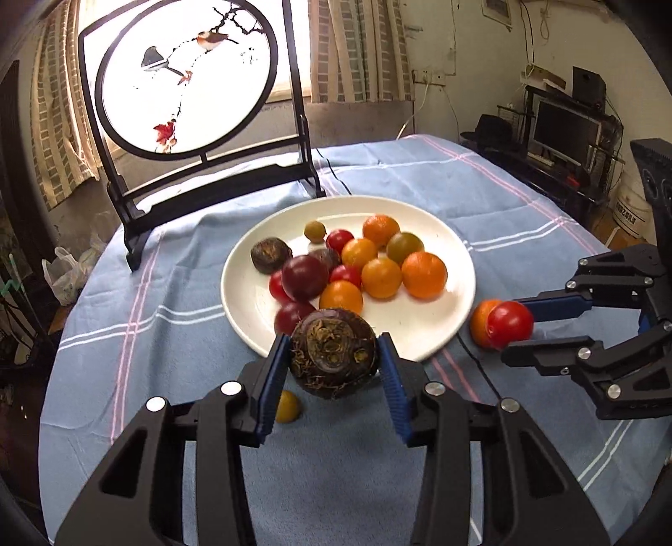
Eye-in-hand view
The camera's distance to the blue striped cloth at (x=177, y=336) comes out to 9.1 inches.
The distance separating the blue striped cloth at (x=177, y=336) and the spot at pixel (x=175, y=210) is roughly 10.1 inches.
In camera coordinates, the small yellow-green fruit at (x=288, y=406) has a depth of 6.4 inches.
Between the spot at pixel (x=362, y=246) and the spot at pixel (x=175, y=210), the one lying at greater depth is the spot at pixel (x=175, y=210).
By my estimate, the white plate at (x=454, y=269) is 9.7 inches from the camera.
